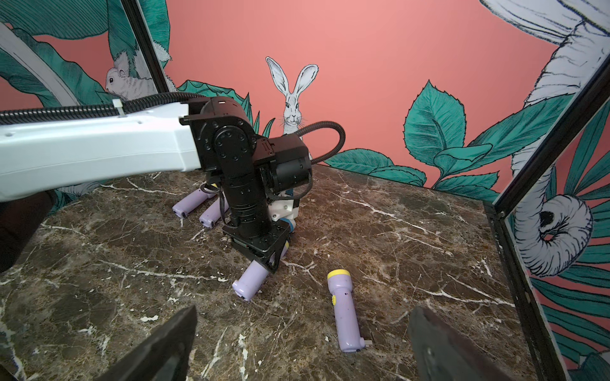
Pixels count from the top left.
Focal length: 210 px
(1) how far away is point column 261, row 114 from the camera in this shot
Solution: 0.762 meters
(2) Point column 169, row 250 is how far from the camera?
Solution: 0.496 meters
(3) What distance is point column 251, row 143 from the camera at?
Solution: 0.241 meters
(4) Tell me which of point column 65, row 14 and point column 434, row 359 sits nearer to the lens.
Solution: point column 434, row 359
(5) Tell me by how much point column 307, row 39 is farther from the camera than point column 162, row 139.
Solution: 0.373 meters
